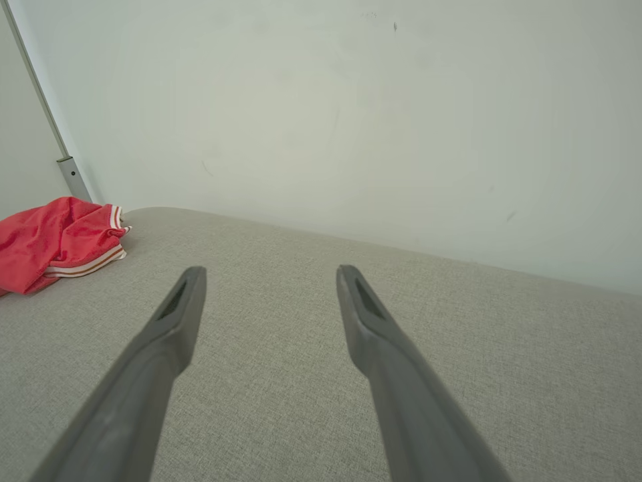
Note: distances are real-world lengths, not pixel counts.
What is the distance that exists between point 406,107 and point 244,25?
28.4 centimetres

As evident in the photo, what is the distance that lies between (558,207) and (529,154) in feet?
0.26

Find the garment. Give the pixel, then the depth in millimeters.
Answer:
[32, 247], 350 millimeters

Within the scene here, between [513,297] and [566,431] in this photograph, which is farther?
[513,297]

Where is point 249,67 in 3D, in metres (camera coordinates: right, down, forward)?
(-0.118, -0.287, 0.527)

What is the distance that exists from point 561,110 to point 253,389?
44.5 cm

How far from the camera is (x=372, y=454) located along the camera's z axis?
20.0 centimetres

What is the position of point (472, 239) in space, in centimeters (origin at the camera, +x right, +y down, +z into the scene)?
(22.3, -0.3, 51.5)

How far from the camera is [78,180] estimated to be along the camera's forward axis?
2.794ft

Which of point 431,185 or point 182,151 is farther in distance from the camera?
point 182,151

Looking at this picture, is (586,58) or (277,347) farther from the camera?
(586,58)

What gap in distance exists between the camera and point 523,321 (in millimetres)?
294

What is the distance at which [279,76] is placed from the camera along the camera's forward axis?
1.686 ft

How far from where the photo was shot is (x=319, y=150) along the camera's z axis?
54.7cm

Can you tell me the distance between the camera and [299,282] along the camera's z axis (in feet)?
1.11

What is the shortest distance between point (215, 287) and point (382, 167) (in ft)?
1.05

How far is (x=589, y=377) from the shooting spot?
0.24 metres

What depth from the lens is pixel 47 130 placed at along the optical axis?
0.77m
